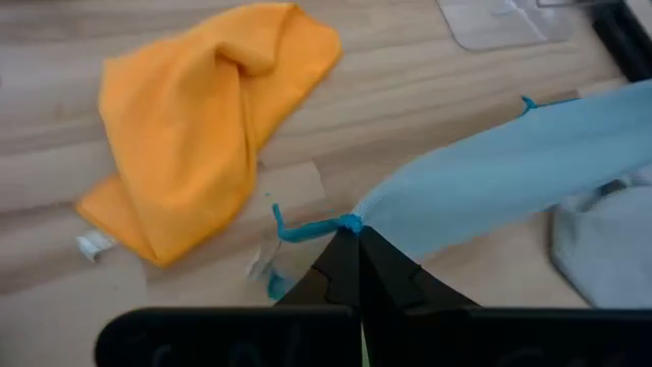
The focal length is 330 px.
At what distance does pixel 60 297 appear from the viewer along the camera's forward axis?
256 millimetres

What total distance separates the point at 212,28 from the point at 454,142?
0.29 metres

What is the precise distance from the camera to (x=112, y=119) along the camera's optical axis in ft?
0.93

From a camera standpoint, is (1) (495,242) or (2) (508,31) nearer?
(1) (495,242)

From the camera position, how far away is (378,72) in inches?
15.89

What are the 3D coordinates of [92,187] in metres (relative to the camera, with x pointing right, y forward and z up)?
(-0.207, 0.287, 0.000)

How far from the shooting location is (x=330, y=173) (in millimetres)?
346

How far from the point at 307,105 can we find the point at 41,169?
0.25 meters

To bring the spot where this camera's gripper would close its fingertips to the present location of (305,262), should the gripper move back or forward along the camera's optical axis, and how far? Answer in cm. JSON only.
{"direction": "forward", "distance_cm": 20.2}

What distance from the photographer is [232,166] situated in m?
0.30

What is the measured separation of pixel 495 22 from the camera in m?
0.49

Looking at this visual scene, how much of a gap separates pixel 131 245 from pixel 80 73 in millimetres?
181

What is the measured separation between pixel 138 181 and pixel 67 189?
68 millimetres

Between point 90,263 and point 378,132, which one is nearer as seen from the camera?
point 90,263

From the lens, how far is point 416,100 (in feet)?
1.33

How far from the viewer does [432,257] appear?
13.56 inches

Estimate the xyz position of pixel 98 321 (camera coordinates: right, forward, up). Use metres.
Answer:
(-0.181, 0.257, -0.106)

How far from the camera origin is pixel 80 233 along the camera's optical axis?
0.27 meters

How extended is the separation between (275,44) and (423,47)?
0.20 meters

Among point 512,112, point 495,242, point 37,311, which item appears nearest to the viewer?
point 37,311

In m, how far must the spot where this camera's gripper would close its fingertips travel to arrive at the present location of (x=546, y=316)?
0.08

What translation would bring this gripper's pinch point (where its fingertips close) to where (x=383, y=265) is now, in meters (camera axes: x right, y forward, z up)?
(0.002, -0.034, 0.001)

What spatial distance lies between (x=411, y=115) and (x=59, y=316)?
0.39 metres

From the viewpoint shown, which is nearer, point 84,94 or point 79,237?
point 79,237

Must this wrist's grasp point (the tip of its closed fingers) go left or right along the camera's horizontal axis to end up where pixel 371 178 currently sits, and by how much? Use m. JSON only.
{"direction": "right", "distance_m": 0.036}

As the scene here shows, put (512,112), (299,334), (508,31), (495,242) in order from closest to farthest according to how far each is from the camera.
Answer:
(299,334)
(495,242)
(512,112)
(508,31)

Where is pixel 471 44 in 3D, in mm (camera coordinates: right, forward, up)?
(200, 459, 200)
